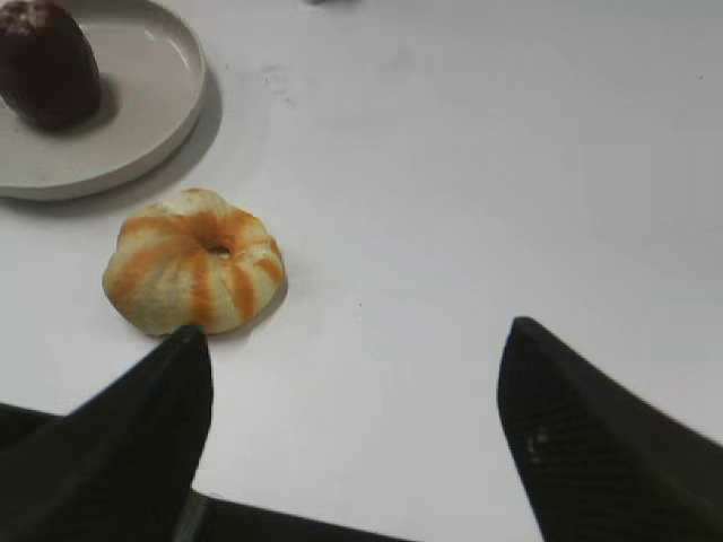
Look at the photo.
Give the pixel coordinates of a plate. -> 154,107
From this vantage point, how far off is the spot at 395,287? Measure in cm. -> 36.5
